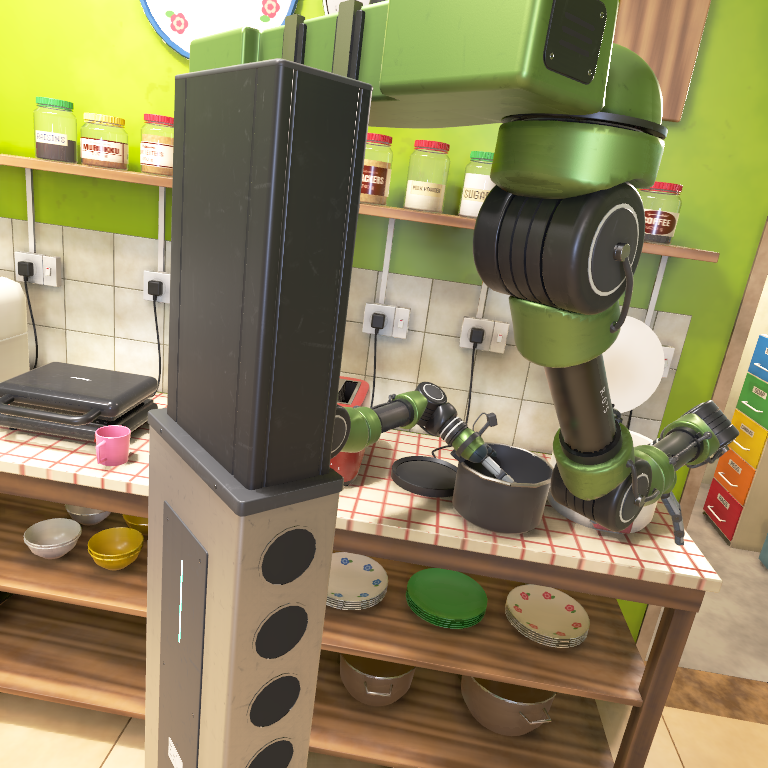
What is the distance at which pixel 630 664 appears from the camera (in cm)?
144.2

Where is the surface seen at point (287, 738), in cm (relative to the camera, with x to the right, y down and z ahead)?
(-11.2, 41.0, 69.1)

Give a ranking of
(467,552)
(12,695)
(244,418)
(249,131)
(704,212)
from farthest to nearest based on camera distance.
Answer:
1. (12,695)
2. (704,212)
3. (467,552)
4. (244,418)
5. (249,131)

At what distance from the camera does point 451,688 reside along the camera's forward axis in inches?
67.05

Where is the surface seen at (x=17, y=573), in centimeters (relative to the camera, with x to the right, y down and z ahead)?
(-90.2, 46.6, 146.9)

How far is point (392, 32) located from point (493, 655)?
133.7cm

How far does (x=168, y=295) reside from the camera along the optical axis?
5.511 ft

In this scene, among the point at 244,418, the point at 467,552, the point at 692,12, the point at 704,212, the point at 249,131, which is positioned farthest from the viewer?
the point at 704,212

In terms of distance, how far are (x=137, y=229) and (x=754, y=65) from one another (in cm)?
160.8

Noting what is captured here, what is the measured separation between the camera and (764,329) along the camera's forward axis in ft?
11.28

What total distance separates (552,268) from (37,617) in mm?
1880

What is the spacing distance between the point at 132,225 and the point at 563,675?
1599 millimetres

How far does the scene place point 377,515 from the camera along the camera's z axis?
49.96 inches

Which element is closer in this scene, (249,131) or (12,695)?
(249,131)

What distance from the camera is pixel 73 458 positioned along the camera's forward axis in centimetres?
133.5

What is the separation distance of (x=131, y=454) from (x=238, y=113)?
3.501ft

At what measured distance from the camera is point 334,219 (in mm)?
532

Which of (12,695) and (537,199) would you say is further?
(12,695)

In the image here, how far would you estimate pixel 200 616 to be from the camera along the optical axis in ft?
2.12

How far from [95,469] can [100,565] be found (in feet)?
1.12

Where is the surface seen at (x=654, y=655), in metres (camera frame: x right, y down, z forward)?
(0.594, 0.597, 1.312)

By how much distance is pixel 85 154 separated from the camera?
145.5 centimetres
